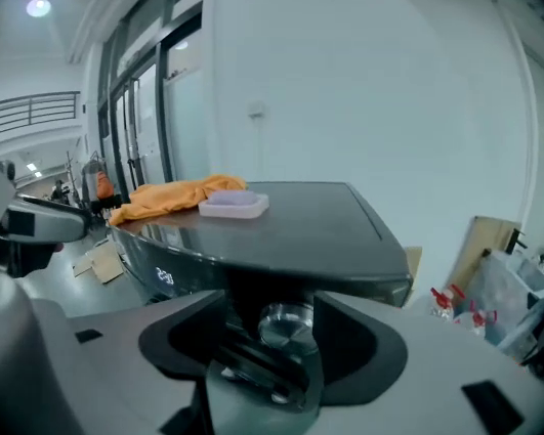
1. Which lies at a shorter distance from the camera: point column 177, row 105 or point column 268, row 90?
Point column 268, row 90.
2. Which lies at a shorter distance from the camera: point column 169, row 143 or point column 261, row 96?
Point column 261, row 96.
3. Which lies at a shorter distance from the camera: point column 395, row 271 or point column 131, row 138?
Point column 395, row 271.
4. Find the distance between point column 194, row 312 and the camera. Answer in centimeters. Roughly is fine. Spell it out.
Six centimetres.
